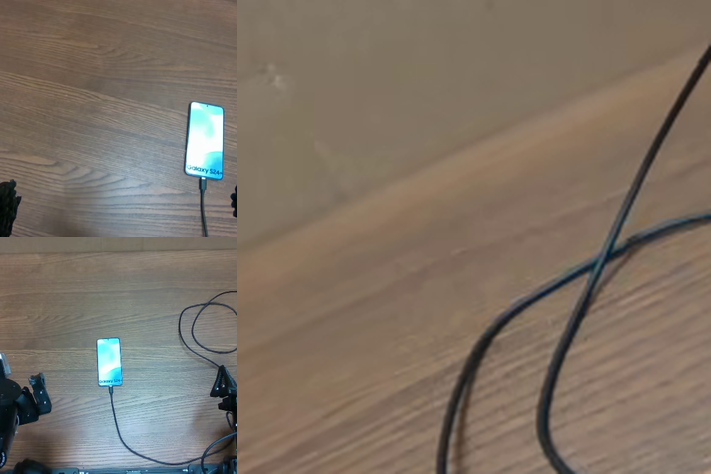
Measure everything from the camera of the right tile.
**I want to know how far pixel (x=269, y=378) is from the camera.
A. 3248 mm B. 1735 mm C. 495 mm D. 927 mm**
C.

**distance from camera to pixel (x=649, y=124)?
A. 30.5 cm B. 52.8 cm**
B.

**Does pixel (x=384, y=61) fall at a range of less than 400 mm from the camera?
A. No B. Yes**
A.

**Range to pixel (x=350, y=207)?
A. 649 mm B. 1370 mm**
A.

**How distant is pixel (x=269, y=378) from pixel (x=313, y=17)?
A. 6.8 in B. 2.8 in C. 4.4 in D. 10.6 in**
D.

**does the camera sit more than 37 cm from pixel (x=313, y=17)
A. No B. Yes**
B.

